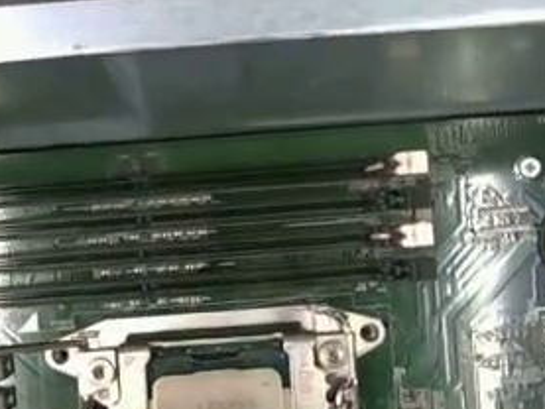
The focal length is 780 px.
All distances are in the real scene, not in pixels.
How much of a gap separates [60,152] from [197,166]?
0.042 m

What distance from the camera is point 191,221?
0.774 ft

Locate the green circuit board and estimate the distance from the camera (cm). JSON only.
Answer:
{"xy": [496, 396], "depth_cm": 24.6}

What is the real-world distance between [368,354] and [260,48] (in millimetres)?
163

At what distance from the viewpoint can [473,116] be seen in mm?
244

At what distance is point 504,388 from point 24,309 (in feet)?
0.486

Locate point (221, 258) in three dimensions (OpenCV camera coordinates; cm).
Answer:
(-1.6, 1.6, 23.7)

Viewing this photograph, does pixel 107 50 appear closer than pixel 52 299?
Yes

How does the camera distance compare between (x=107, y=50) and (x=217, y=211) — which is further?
(x=217, y=211)

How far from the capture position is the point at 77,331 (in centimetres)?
23.2

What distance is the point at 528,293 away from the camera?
248 mm

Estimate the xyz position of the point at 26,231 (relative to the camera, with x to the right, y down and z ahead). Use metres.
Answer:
(-0.075, 0.008, 0.230)

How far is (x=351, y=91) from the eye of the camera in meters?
0.187

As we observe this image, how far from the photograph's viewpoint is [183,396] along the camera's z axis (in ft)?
0.745

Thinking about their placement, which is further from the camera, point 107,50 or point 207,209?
point 207,209

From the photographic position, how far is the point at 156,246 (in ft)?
0.769

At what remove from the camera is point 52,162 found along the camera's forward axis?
22.9 cm

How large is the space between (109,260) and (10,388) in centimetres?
4.9
